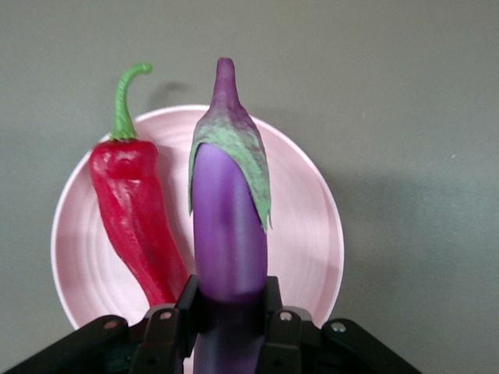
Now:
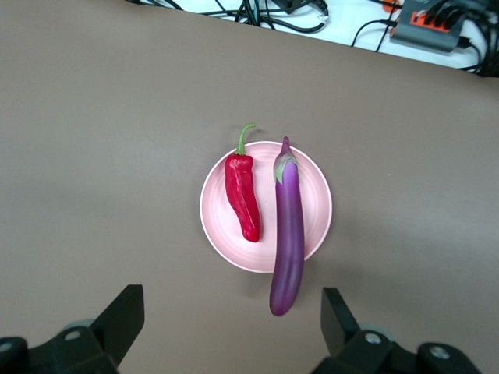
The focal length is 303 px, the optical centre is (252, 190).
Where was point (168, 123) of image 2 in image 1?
out of view
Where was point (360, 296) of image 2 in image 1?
out of view
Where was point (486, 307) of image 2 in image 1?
out of view
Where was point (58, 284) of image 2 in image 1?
out of view
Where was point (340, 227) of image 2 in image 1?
[360, 273]
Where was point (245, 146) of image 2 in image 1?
[138, 121]
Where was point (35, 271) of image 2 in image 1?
out of view
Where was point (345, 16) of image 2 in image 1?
out of view
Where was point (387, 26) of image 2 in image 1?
out of view
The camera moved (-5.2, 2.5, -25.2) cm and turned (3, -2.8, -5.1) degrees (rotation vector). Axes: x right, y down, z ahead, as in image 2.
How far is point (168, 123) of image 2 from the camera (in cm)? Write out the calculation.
Same point in image 1: out of view, so can't triangulate
Depth ≈ 49.4 cm
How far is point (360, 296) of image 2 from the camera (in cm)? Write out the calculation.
Same point in image 1: out of view, so can't triangulate
Depth ≈ 46.6 cm
